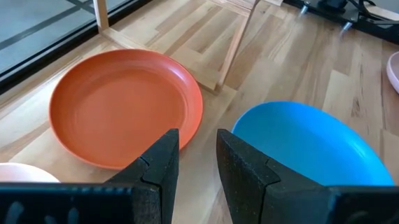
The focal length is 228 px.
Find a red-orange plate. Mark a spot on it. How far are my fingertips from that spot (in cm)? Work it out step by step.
Where the fingertips would meet: pixel (201, 139), depth ≈ 11.0 cm
Red-orange plate: pixel (123, 105), depth ≈ 32.6 cm
Forward = object depth - fingertip depth = 32.6 - 11.0 = 21.6 cm
Right of the fingertips ≈ -9.1 cm
Down from the fingertips ≈ -1.2 cm
Straight-line distance = sqrt(forward^2 + right^2 + down^2) = sqrt(21.6^2 + (-9.1)^2 + (-1.2)^2) = 23.5 cm
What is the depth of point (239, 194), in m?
0.078
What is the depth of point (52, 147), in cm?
27.8
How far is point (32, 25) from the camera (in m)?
1.763
